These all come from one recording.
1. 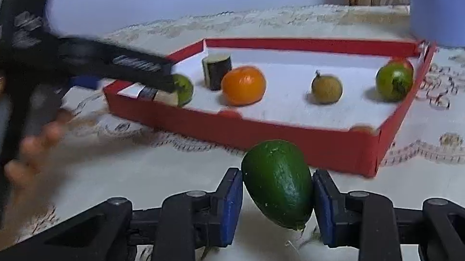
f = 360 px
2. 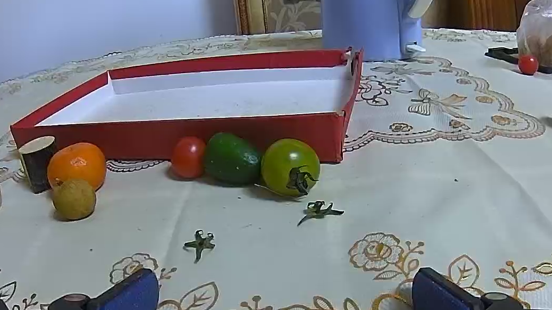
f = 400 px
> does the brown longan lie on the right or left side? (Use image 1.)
right
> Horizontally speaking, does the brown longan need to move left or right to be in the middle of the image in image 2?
right
